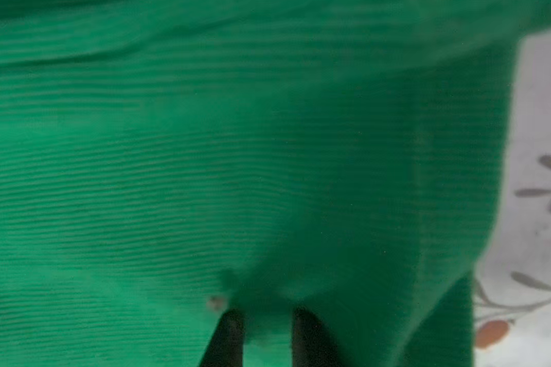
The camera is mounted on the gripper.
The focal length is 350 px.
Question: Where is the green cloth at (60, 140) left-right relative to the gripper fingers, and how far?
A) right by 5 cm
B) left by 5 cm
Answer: B)

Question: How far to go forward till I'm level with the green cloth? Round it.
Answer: 1 cm

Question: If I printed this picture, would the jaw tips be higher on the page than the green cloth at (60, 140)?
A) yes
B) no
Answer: B)

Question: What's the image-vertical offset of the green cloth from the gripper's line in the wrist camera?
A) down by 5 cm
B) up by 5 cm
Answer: B)

